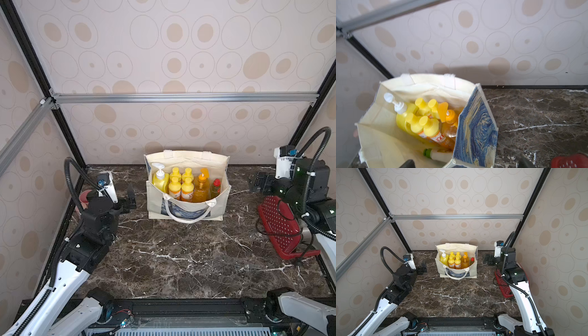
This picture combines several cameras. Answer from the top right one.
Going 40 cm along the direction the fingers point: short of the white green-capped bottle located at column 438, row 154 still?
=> No.
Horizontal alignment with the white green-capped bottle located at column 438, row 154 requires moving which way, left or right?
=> Left.
